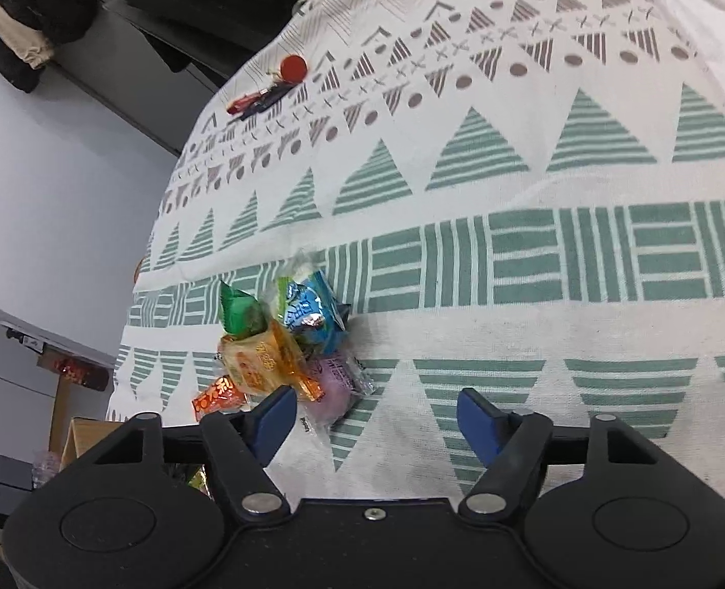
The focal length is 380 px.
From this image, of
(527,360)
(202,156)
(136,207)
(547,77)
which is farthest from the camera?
(136,207)

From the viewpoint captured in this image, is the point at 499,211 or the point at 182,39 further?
the point at 182,39

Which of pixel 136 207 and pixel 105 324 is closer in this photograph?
pixel 105 324

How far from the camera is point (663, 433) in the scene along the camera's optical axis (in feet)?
0.408

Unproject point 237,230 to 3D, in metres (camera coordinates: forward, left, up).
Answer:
(0.381, 0.131, 0.067)

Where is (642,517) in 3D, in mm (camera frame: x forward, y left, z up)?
(42, -46, -37)

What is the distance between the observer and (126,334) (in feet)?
1.547

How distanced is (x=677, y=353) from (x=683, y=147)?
12.5cm

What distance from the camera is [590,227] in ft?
0.573

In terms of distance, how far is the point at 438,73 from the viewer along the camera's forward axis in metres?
0.288

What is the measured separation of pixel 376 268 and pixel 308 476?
141 mm

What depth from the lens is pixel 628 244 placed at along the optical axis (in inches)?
6.34

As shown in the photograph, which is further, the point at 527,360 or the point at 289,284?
the point at 289,284

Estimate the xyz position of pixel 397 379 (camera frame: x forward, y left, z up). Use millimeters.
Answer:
(210, -19, -48)

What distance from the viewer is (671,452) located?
0.118 metres

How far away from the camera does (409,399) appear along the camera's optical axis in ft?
0.660

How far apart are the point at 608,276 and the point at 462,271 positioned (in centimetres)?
8.2

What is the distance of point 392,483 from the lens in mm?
185

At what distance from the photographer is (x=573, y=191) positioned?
0.608 feet

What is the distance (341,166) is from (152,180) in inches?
56.76

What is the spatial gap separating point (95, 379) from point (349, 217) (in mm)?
1755

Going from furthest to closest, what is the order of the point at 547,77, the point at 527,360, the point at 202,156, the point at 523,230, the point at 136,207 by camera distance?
the point at 136,207, the point at 202,156, the point at 547,77, the point at 523,230, the point at 527,360

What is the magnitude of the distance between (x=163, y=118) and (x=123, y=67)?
30.9cm
